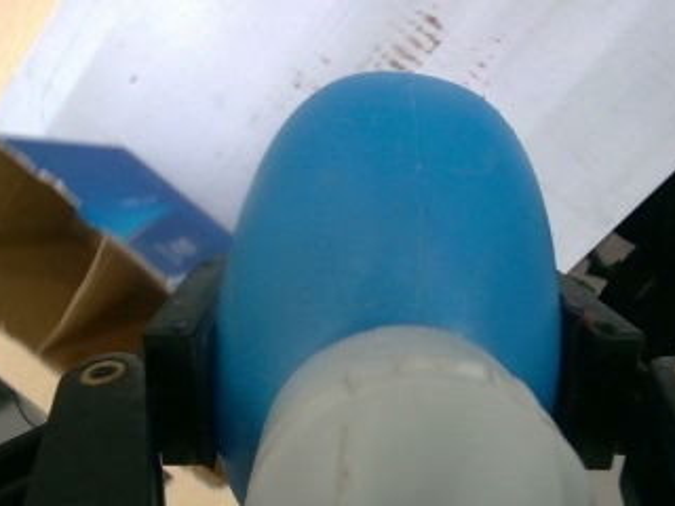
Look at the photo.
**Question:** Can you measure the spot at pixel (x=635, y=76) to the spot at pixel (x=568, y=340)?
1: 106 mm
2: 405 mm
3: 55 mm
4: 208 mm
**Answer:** 2

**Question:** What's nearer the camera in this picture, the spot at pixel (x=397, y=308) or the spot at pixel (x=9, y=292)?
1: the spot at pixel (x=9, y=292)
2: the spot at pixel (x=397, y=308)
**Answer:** 2

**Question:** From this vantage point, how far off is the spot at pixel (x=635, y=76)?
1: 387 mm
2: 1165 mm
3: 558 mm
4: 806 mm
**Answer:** 1

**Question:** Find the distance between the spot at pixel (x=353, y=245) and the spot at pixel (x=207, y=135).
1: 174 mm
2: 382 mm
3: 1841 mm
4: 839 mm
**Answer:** 2

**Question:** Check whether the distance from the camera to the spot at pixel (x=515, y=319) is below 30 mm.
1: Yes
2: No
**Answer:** 2

